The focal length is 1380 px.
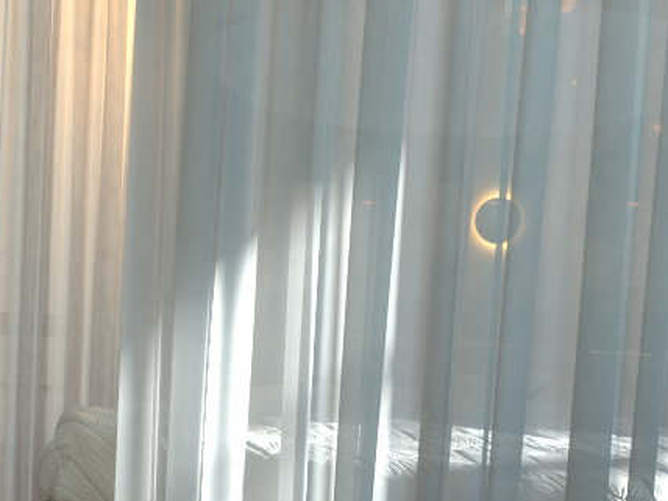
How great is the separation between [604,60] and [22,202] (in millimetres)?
1451

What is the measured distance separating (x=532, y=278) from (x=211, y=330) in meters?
0.76

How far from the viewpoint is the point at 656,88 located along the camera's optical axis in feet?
9.05

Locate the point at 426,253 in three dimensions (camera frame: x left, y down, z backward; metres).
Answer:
(-0.19, 0.01, -2.95)

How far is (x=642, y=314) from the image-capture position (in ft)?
9.01

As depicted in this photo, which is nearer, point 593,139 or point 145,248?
point 593,139

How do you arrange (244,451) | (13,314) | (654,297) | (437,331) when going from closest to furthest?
(654,297)
(437,331)
(244,451)
(13,314)

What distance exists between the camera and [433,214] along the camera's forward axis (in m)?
2.95

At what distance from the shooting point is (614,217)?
2.78 m

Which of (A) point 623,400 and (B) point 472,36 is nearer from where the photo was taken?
(A) point 623,400

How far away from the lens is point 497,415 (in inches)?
113

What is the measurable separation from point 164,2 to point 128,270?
24.5 inches

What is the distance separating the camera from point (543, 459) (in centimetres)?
281

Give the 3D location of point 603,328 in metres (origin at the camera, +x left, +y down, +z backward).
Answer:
(-0.52, 0.16, -2.78)

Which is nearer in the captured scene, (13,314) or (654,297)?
(654,297)

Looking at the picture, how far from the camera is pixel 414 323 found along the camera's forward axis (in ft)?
9.68

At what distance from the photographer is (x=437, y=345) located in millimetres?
2924

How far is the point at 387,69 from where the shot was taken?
301 centimetres

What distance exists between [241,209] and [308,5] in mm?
462

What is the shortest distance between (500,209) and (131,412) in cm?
101

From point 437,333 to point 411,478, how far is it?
31cm

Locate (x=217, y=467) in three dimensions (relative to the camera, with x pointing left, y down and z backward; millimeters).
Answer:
(264, 497, -3147)

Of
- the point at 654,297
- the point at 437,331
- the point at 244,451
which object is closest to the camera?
the point at 654,297
